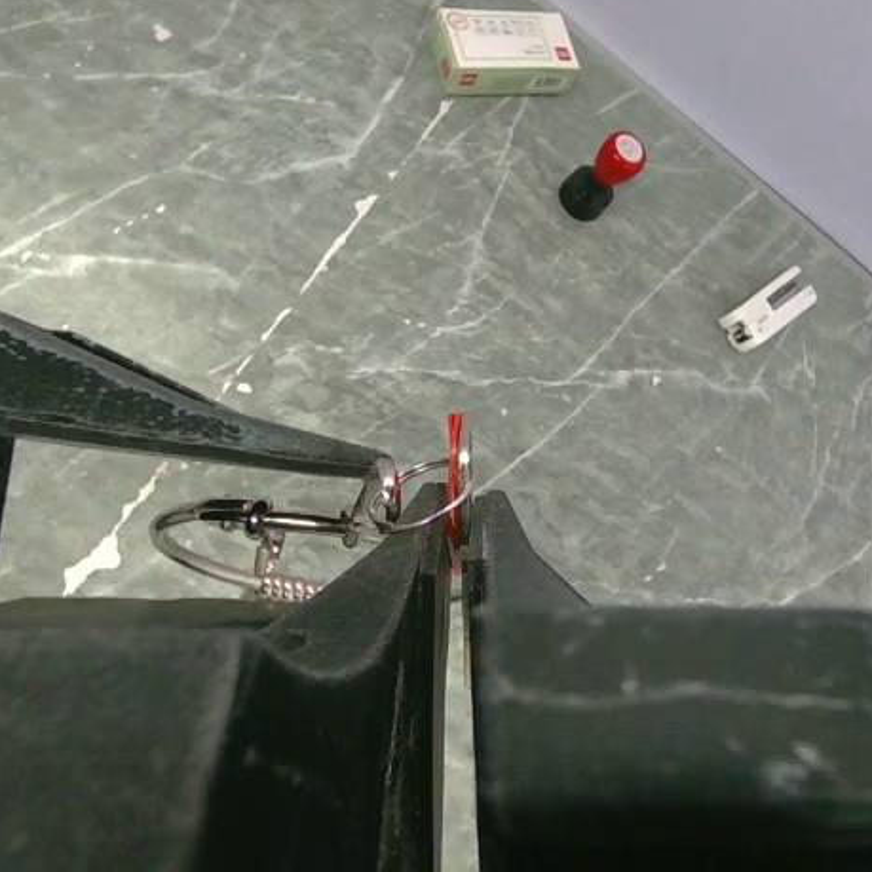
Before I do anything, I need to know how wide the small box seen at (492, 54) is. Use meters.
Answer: 0.062 meters
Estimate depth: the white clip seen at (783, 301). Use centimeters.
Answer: 64.7 centimeters
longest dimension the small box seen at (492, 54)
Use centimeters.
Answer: 11.6 centimeters
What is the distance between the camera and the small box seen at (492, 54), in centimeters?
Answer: 57.9 centimeters
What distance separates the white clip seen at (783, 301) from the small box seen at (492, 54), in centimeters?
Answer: 31.9 centimeters
